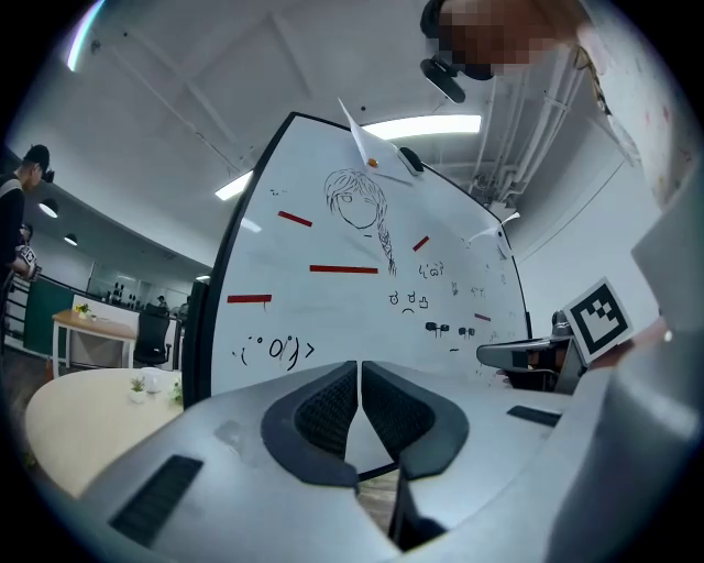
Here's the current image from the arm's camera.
Question: Between pixel (x=420, y=192) and pixel (x=411, y=399), what's closest to the camera?
Answer: Pixel (x=411, y=399) sits closer.

Question: How much distance separates the camera from pixel (x=491, y=168) in inches?
Answer: 74.0 in.

Question: In this picture, how far from the camera is the board located at (x=329, y=320) in inches?
Answer: The board located at (x=329, y=320) sits about 10.0 in away.

